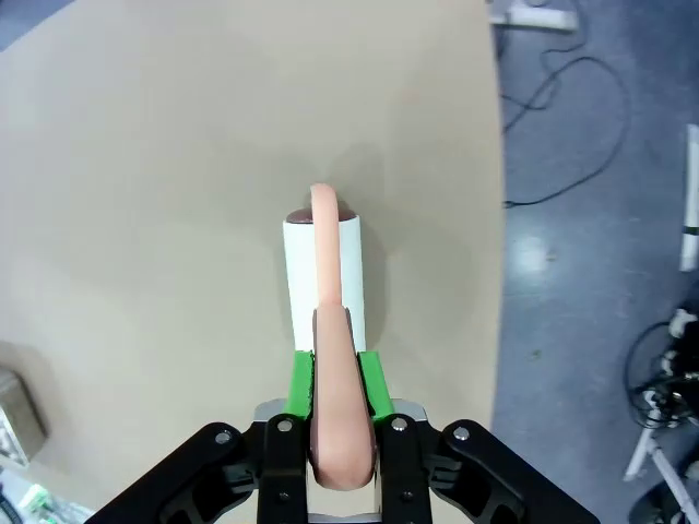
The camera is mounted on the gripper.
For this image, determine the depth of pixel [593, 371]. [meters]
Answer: Roughly 1.102 m.
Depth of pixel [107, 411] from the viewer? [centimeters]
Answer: Depth: 33.7 cm.
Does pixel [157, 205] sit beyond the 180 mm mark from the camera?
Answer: yes
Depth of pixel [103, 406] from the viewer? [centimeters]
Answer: It's 33.6 cm away.
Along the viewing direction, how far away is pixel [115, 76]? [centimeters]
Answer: The camera is 24.2 cm from pixel [115, 76].
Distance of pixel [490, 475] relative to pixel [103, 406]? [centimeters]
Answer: approx 39.5 cm
